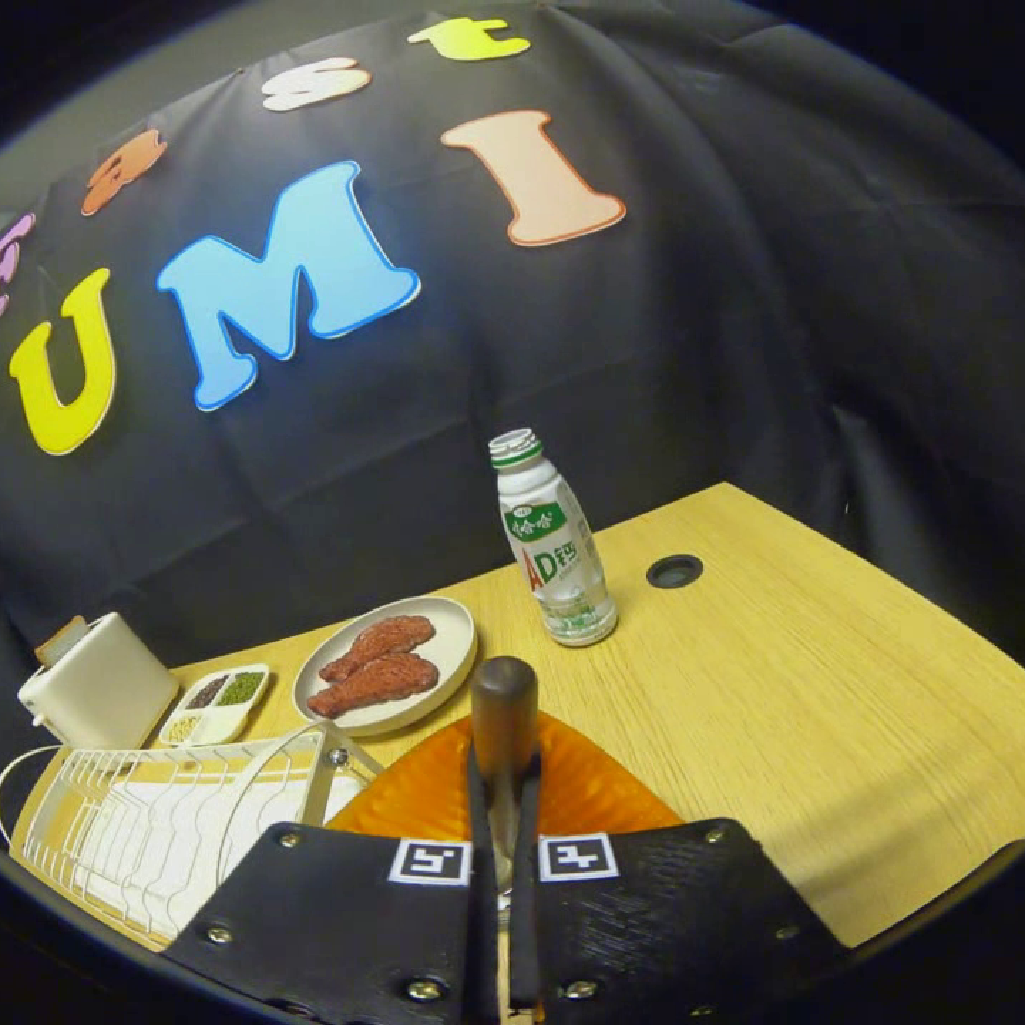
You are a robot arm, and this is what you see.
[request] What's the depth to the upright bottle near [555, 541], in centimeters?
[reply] 32.4cm
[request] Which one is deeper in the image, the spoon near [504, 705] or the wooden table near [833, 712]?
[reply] The wooden table
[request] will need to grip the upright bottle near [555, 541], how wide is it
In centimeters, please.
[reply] 5.8cm
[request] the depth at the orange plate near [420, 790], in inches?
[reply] 3.7in
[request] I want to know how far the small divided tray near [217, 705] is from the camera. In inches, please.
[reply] 17.1in
